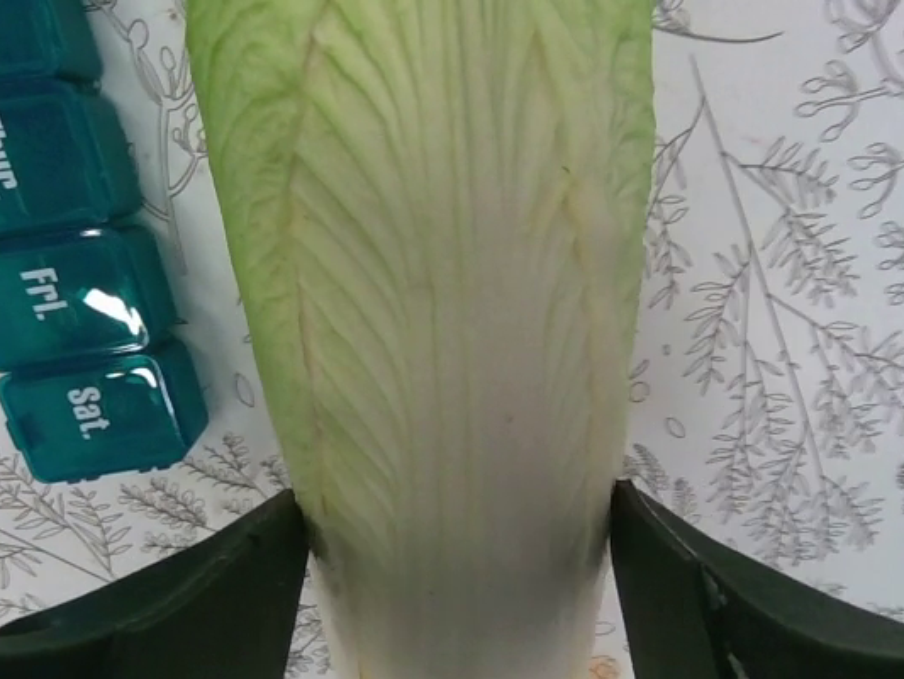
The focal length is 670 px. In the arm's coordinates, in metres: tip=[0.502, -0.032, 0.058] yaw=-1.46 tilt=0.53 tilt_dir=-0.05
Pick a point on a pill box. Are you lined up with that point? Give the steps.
Pill box: pixel (129, 411)
Spot straight below the gripper: (460, 500)
Offset right in the image ≈ -0.077 m
Offset up in the image ≈ 0.016 m
Image right, in the arm's axes = (cos(yaw), sin(yaw)) = (cos(-1.46), sin(-1.46)) = (0.111, -0.994)
Image up, in the arm's axes = (-sin(yaw), cos(yaw)) = (0.994, 0.111)
Move = offset right * image right + offset up * image up = -0.077 * (0.111, -0.994) + 0.016 * (0.994, 0.111) = (0.007, 0.078) m
Goal = tip + move = (0.502, -0.032) + (0.007, 0.078) = (0.509, 0.046) m
Length of the move = sqrt(0.007^2 + 0.078^2) = 0.078 m
Lined up (within 0.02 m)? 0.078 >= 0.02, so no
